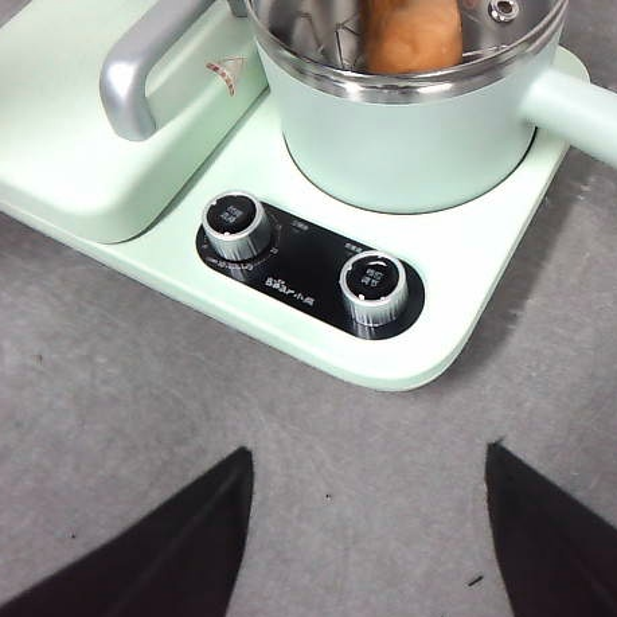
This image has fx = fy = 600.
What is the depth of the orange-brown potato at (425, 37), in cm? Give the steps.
Physical size ≈ 4.7 cm
Edge pixels: (366, 37), (461, 37)
Size in pixels = 461 - 366 = 95 px
Depth = focal length × physical size / size in pixels = 600 × 4.7 / 95 = 29.7 cm
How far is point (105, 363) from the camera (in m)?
0.374
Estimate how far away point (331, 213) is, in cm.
34.2
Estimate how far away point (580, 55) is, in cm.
46.5
